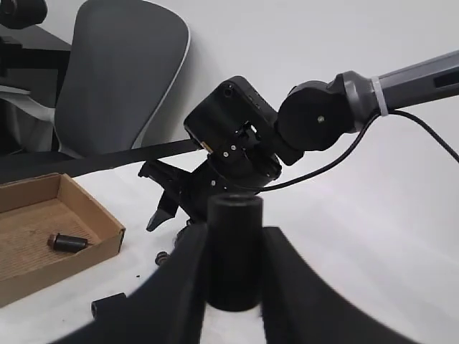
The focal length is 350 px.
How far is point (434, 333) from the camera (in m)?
0.475
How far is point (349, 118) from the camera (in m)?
0.328
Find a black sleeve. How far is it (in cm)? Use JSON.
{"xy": [235, 236], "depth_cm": 9.5}
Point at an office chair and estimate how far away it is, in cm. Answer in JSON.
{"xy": [122, 79], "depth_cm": 105.3}
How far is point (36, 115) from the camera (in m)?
1.264
